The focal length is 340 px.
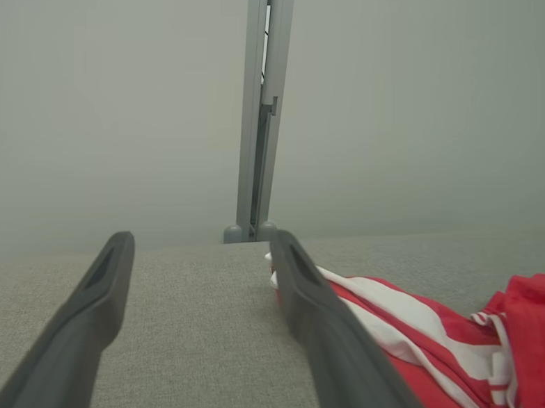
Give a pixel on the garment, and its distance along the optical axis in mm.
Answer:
(527, 347), 222 mm

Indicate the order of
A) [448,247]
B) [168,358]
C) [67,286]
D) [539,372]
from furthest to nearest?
[448,247] > [67,286] > [168,358] > [539,372]

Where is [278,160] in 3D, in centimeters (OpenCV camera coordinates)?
(0.9, -8.7, 69.7)

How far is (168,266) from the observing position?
0.371 m

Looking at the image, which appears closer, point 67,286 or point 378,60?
point 67,286

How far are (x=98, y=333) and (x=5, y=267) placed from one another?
1.273 ft

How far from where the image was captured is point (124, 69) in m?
0.536

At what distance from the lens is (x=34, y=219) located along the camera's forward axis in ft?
1.959

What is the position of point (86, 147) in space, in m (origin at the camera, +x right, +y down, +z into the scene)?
(-0.334, -0.104, 0.569)

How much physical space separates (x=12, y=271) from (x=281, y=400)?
0.321 m

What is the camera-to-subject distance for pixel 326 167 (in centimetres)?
72.7

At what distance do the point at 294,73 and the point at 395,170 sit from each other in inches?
11.94

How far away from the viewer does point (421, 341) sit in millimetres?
249

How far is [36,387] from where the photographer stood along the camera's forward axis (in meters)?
0.049

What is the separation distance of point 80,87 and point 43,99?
68mm

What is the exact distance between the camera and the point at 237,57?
582mm

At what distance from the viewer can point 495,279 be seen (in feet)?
1.336

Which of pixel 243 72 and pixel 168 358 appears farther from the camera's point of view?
pixel 243 72
